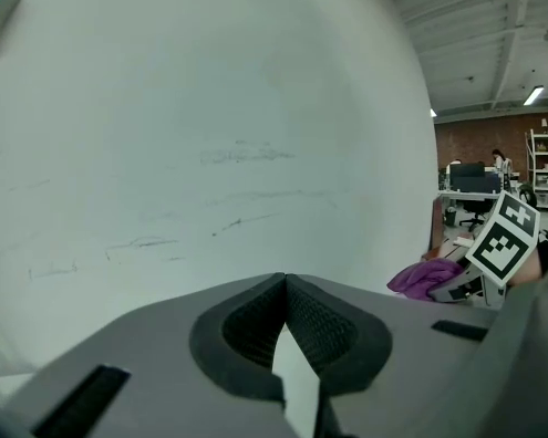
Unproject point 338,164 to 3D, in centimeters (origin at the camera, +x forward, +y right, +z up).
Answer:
(30.0, 12.6, 10.5)

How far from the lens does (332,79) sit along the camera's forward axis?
260 mm

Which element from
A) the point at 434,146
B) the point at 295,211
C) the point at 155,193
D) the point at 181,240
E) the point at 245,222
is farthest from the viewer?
the point at 434,146

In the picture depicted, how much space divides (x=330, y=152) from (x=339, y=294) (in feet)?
0.88

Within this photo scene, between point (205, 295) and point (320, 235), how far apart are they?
24.9cm

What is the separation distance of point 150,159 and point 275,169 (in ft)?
0.53

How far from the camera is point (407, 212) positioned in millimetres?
554

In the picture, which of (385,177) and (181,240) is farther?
(385,177)

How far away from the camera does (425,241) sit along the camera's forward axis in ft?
2.72

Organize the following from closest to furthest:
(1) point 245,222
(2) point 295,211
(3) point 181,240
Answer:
1. (3) point 181,240
2. (1) point 245,222
3. (2) point 295,211

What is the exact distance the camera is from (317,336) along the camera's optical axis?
0.08m

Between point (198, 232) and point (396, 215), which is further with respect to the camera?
point (396, 215)

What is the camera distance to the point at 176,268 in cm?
19.0

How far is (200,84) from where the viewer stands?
0.16 meters

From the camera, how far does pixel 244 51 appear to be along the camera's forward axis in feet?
0.56

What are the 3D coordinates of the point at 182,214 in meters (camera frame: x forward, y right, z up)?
(0.184, -0.108, 0.003)

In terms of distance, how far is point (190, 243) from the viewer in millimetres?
195

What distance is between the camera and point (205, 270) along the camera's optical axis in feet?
0.69

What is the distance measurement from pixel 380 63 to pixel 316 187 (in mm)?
564

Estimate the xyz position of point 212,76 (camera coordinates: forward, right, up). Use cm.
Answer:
(16.2, -8.4, 18.0)

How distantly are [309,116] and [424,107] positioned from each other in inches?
44.11

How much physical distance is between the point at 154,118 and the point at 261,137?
0.14m

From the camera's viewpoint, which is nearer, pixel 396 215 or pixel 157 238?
pixel 157 238
